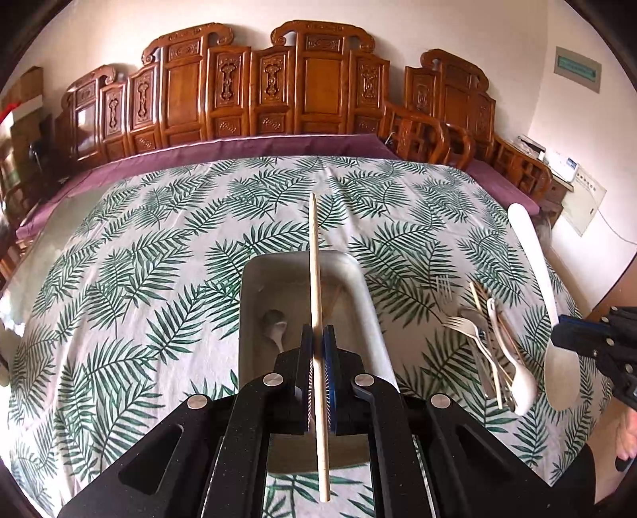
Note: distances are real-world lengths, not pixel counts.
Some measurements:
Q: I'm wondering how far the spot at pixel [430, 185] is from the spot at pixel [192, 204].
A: 0.549 m.
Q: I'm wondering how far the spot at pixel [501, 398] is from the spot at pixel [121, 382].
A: 0.438 m.
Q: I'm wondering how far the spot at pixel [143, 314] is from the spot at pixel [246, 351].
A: 0.163 m.
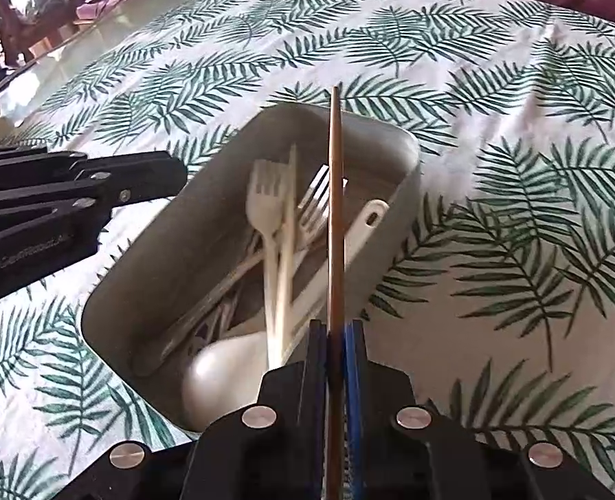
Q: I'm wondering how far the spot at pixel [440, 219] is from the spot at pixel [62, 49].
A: 0.807 m.
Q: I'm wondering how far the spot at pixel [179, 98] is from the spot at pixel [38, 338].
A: 0.288 m.
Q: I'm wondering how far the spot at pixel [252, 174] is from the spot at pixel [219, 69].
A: 0.234 m.
